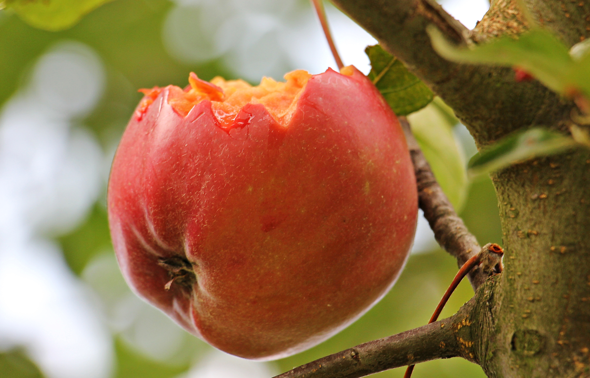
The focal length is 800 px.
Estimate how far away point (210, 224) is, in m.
0.19
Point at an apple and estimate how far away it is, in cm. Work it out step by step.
Pixel: (264, 208)
Edges: (110, 227), (415, 186)
Span in the image = sqrt((415 - 110)^2 + (227 - 186)^2) = 308 px
True span ≈ 7.5 cm
Depth = focal length * true span / span in the image = 800 * 7.5 / 308 = 19.5 cm
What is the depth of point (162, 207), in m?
0.20
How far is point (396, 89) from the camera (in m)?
0.24
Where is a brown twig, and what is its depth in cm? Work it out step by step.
Pixel: (442, 212)
Edges: (399, 117), (478, 286)
Span in the image = sqrt((478 - 399)^2 + (286 - 117)^2) = 187 px
True span ≈ 5.4 cm
Depth = focal length * true span / span in the image = 800 * 5.4 / 187 = 23.1 cm
